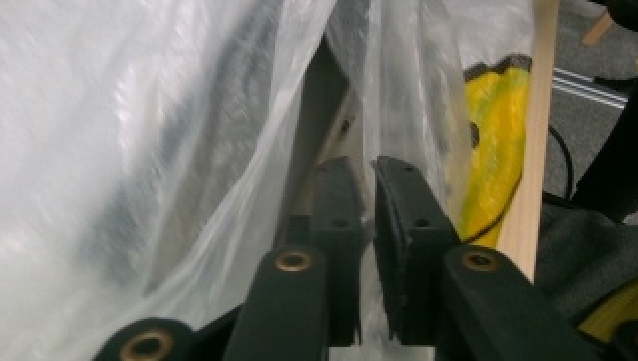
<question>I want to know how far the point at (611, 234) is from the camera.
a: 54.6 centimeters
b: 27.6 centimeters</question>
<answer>b</answer>
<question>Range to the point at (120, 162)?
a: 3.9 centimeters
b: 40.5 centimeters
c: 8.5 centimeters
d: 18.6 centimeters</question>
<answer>d</answer>
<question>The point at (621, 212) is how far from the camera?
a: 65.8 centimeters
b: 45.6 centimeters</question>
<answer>b</answer>
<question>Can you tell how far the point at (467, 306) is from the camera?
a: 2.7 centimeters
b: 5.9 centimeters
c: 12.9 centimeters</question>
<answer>b</answer>
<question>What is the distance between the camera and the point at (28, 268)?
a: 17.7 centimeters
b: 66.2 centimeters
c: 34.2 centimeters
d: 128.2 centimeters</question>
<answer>a</answer>
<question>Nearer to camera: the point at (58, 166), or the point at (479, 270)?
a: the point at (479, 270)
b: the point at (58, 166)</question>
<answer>a</answer>
